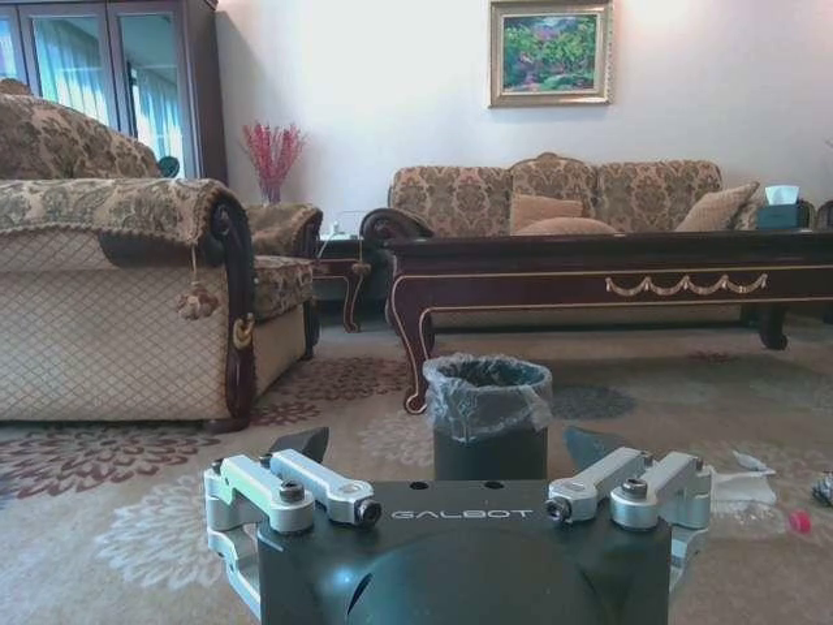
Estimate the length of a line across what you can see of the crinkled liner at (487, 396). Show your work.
Actual size ≈ 22.5 cm
Edge pixels: (427, 401), (553, 391)
Size in pixels = √((553 − 427)² + (401 − 391)²) = 126 px
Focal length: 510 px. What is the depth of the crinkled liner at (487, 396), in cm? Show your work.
Distance from the camera = focal length × actual size ÷ size in pixels = 510 × 22.5 ÷ 126 = 91.1 cm
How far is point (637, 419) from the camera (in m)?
1.442
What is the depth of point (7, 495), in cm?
108.6
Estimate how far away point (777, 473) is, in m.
1.101
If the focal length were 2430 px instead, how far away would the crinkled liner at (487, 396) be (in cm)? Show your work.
Distance from the camera = focal length × actual size ÷ size in pixels = 2430 × 22.5 ÷ 126 = 433.9 cm
